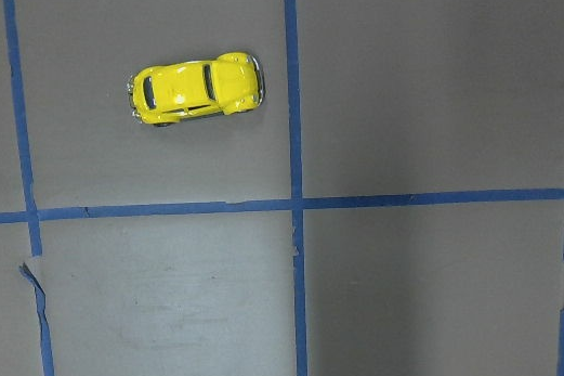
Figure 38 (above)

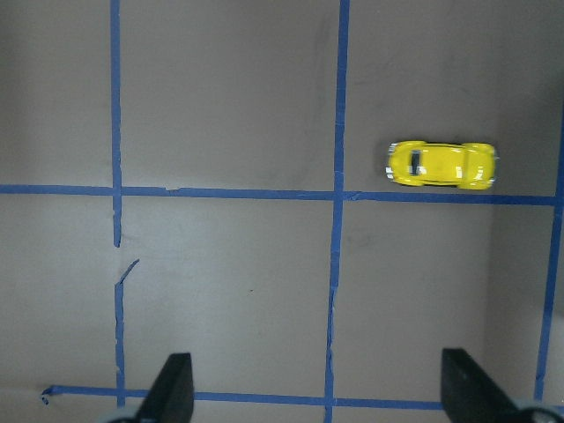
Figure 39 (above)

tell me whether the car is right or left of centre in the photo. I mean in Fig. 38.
Left.

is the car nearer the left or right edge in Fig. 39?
Right.

